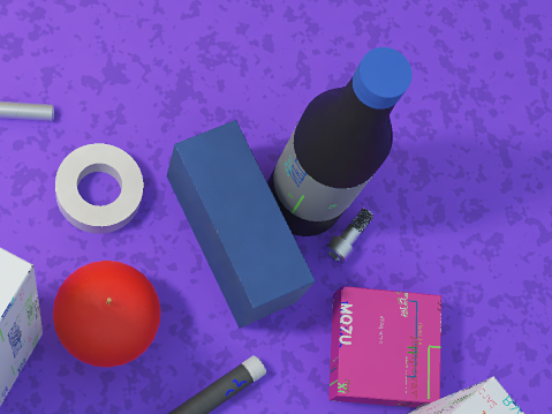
[INFO] sensor-to-bottle at (339, 144) distance (inches): 27.0
[INFO] sensor-to-spot at pixel (364, 132) distance (inches): 26.5
[INFO] sensor-to-spot at pixel (216, 404) distance (inches): 30.5
[INFO] sensor-to-spot at pixel (405, 221) distance (inches): 33.6
[INFO] sensor-to-spot at pixel (103, 314) distance (inches): 28.7
[INFO] sensor-to-spot at pixel (357, 226) distance (inches): 32.7
